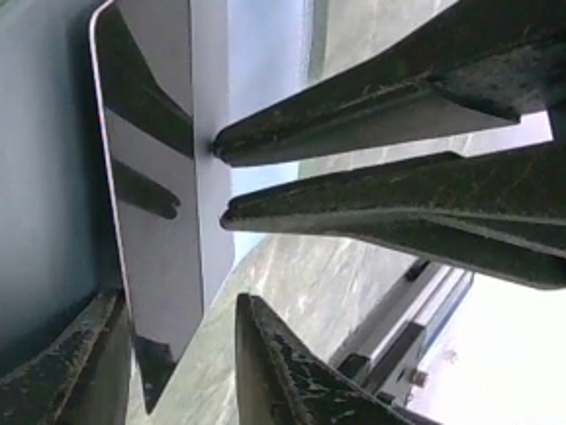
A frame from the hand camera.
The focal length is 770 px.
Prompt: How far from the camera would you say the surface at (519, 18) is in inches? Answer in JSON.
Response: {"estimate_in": 5.0}

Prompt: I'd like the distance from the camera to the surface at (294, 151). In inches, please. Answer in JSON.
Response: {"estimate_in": 6.2}

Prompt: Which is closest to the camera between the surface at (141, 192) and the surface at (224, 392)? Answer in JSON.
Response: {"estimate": "surface at (141, 192)"}

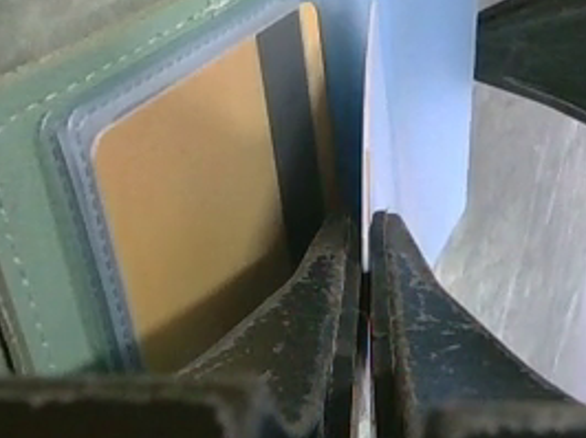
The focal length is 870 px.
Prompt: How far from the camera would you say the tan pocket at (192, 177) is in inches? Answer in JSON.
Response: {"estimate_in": 4.6}

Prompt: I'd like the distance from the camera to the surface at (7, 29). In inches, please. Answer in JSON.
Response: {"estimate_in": 3.7}

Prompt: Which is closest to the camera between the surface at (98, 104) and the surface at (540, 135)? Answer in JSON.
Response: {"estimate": "surface at (98, 104)"}

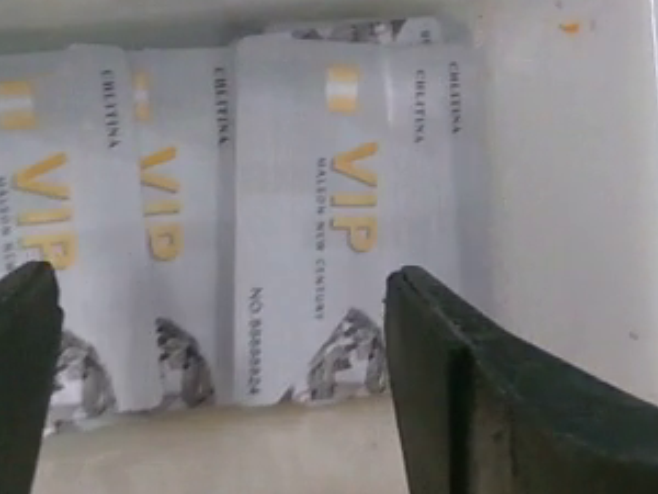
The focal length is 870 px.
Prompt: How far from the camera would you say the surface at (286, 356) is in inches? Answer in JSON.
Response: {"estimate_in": 8.1}

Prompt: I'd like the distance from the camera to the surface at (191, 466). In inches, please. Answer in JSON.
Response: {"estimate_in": 7.7}

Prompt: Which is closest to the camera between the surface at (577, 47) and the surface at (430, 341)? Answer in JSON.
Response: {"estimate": "surface at (430, 341)"}

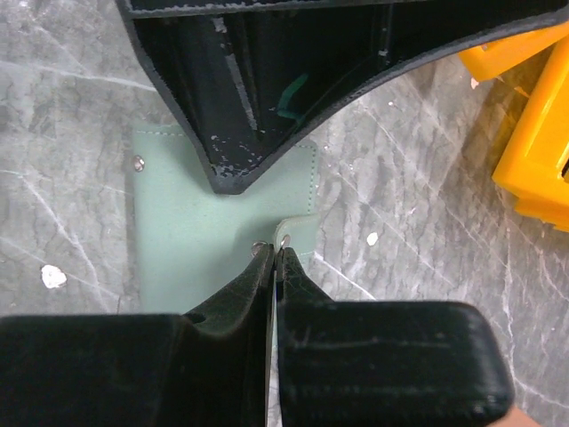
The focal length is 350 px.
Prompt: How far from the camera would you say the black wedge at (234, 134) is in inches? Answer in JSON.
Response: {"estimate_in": 4.7}

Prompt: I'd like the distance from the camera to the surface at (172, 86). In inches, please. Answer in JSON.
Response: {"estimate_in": 3.9}

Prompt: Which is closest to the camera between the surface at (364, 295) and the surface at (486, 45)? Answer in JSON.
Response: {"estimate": "surface at (486, 45)"}

